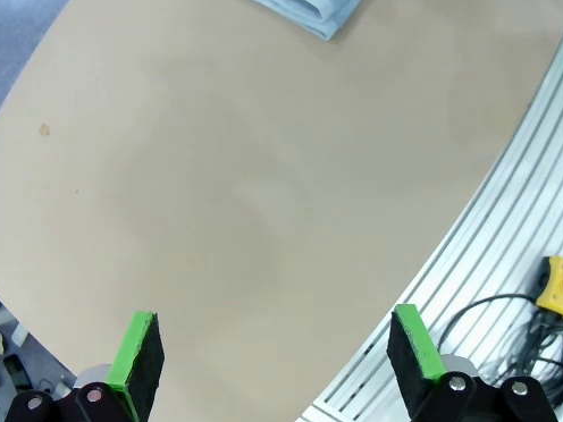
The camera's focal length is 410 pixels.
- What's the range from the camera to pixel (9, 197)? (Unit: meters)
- Around 0.502 m
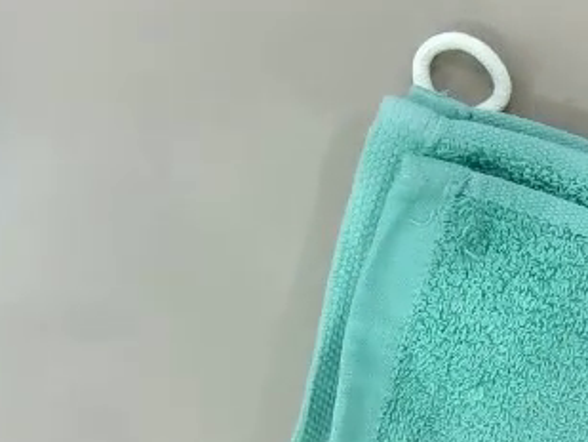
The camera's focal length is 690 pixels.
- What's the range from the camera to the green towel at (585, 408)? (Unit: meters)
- Around 0.191 m
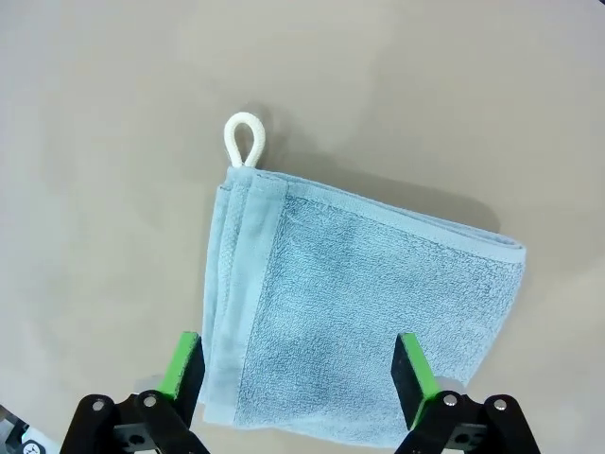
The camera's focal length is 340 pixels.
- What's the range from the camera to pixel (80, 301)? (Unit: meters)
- Around 0.229 m
